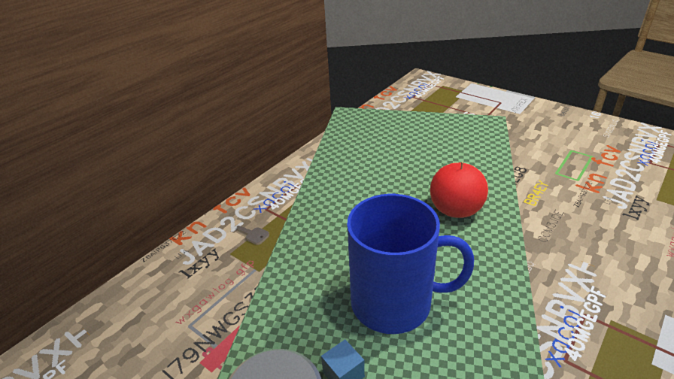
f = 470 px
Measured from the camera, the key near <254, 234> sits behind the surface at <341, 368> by 7 inches.
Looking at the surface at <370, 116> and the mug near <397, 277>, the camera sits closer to the mug near <397, 277>.
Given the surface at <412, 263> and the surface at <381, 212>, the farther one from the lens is the surface at <381, 212>.
